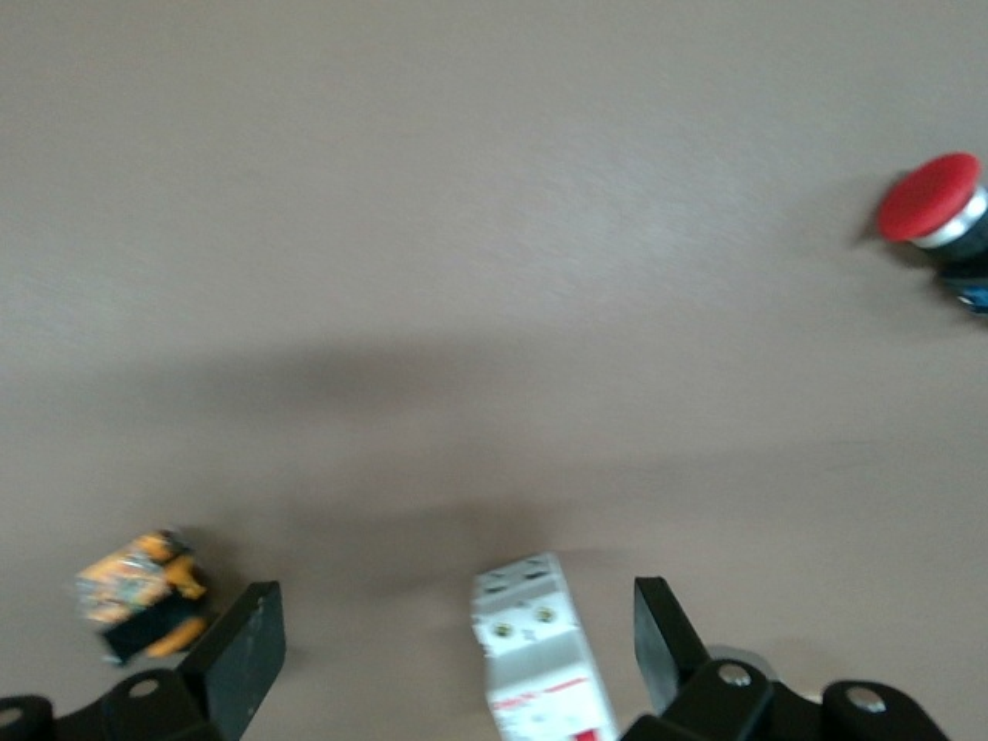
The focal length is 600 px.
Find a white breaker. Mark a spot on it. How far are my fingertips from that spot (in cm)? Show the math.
Where the fingertips would meet: pixel (458, 590), depth: about 16.4 cm
White breaker: pixel (536, 649), depth: about 22.4 cm
Forward = object depth - fingertip depth = 22.4 - 16.4 = 6.0 cm
Right of the fingertips: about 2.6 cm
Down from the fingertips: about 4.4 cm
Distance = sqrt(forward^2 + right^2 + down^2) = sqrt(6.0^2 + 2.6^2 + 4.4^2) = 7.9 cm
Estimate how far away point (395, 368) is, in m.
0.26
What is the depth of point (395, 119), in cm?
24.3
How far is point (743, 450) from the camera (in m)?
0.26
